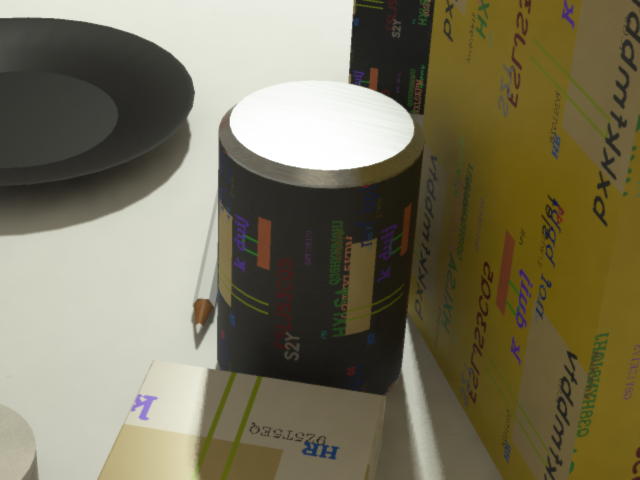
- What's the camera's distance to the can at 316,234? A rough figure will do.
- 48 cm
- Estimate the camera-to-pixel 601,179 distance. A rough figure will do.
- 40 cm
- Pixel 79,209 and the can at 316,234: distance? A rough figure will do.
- 20 cm
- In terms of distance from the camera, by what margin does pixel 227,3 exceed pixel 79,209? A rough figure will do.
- 20 cm
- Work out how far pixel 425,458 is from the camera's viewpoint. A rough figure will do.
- 51 cm
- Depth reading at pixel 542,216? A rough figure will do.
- 45 cm
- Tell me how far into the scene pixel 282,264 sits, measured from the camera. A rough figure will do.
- 49 cm
